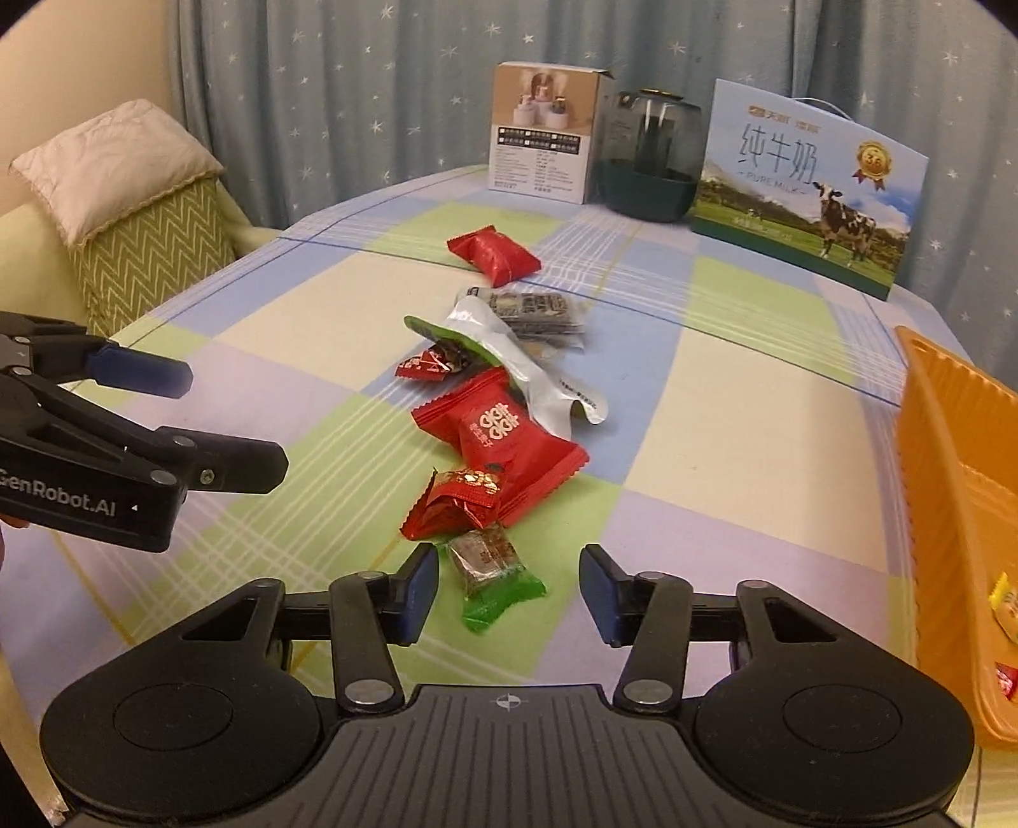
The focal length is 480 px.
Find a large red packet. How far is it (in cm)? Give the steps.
Position in the image: (493, 432)
Edge pixels: (458, 387), (548, 493)
Size in the image = sqrt((548 - 458)**2 + (493 - 387)**2) = 139 px
Physical size ~ 6.2 cm
Depth = focal length * physical size / size in the image = 480 * 6.2 / 139 = 21.4 cm
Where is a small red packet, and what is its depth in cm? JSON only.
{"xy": [503, 260], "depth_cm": 35.2}
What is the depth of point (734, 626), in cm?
8.0
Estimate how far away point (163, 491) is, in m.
0.096
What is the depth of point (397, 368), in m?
0.253
